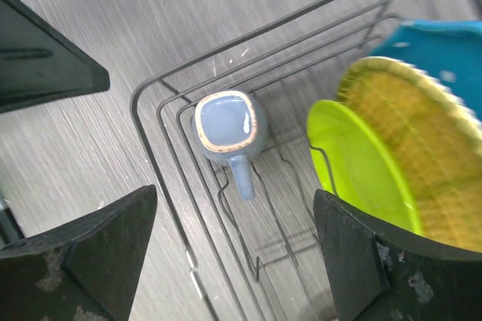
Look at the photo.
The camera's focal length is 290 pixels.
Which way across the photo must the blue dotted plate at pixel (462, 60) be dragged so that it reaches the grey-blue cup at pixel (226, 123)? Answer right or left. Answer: left
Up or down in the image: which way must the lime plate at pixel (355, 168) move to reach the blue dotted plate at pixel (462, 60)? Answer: up
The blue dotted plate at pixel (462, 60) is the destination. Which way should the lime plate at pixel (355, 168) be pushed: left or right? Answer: right
